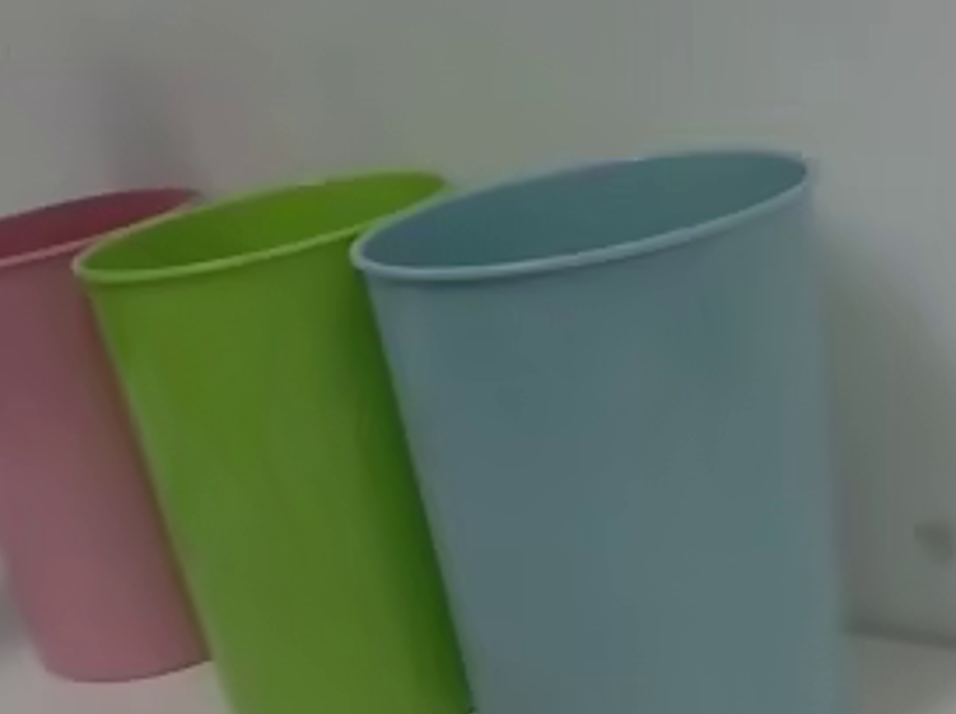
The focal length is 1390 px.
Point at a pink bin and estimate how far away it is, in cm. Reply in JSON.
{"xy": [5, 334], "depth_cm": 63.6}
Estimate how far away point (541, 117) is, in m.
0.602
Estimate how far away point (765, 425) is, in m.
0.449
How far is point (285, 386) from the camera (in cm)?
53.7
